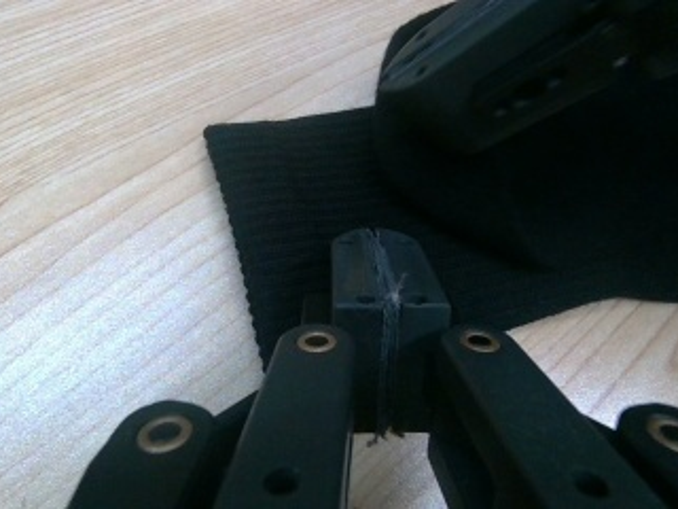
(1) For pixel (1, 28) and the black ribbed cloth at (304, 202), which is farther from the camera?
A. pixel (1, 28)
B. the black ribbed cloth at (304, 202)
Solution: A
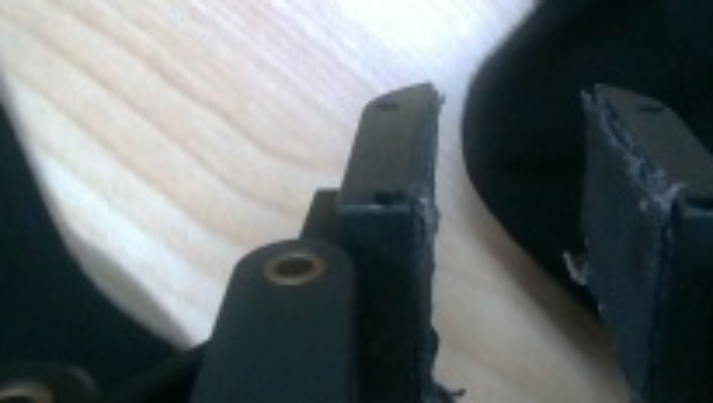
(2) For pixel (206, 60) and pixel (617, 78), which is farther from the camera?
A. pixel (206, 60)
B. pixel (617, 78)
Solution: A
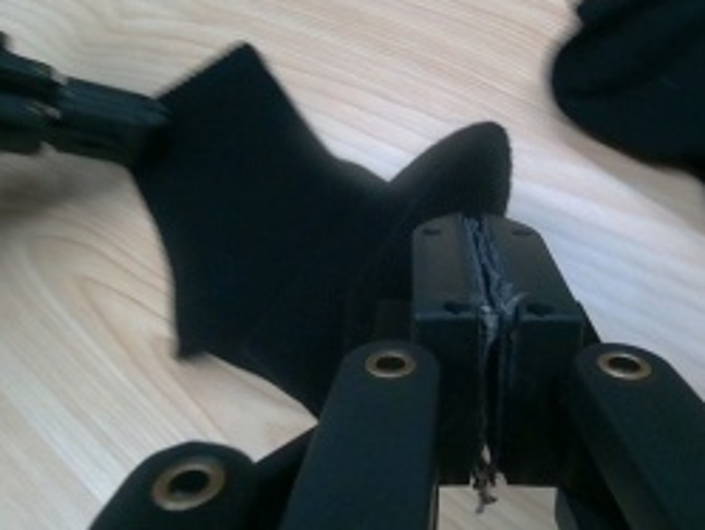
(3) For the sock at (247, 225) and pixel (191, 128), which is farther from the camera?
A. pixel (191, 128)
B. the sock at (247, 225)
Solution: A
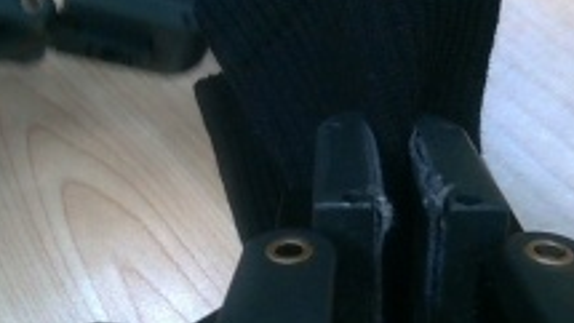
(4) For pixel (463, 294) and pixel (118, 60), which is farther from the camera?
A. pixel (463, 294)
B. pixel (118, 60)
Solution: B
